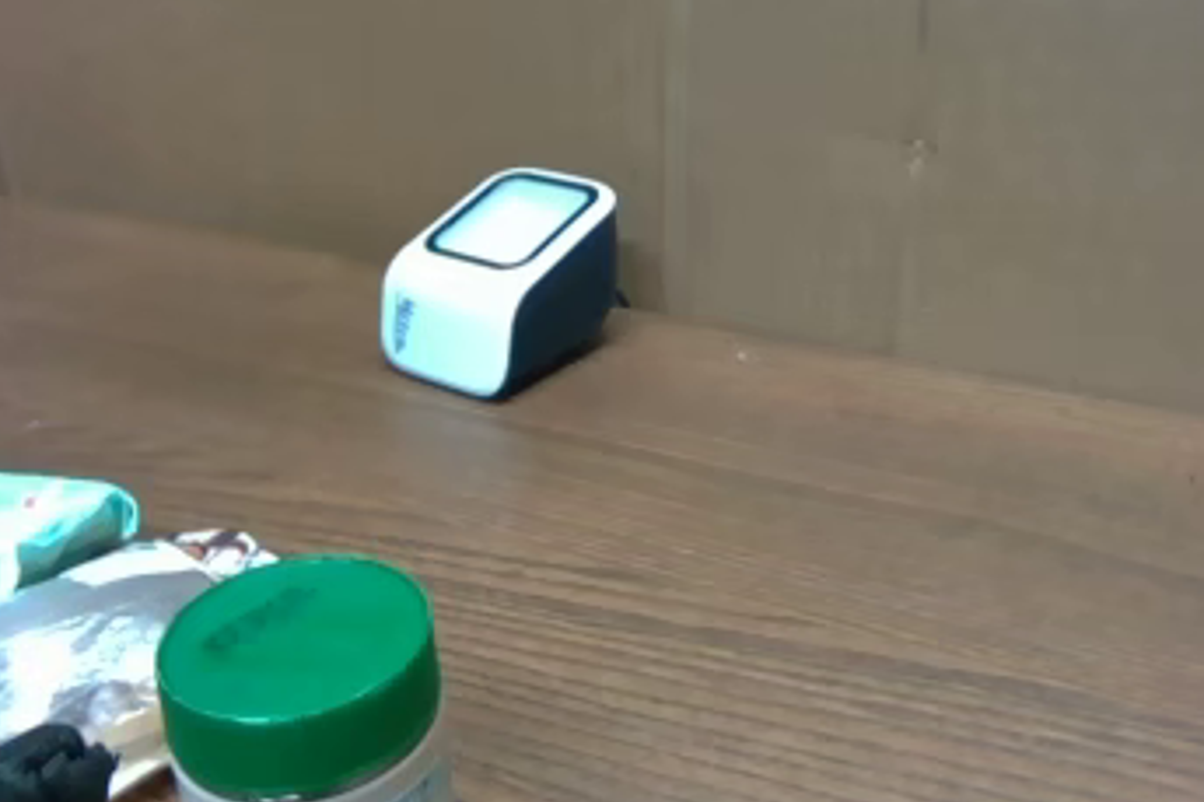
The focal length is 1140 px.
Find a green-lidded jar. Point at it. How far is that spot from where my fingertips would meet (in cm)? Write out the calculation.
Where the fingertips would meet: pixel (701, 790), depth ≈ 9.5 cm
Green-lidded jar: pixel (299, 670), depth ≈ 26.6 cm
Ahead = object depth - fingertip depth = 26.6 - 9.5 = 17.1 cm
Right of the fingertips ≈ -9.5 cm
Down from the fingertips ≈ 3.5 cm
Total distance = √(ahead² + right² + down²) = √(17.1² + (-9.5)² + 3.5²) = 19.9 cm
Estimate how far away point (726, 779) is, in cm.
34.9
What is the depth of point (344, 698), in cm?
25.8
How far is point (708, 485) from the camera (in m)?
0.513
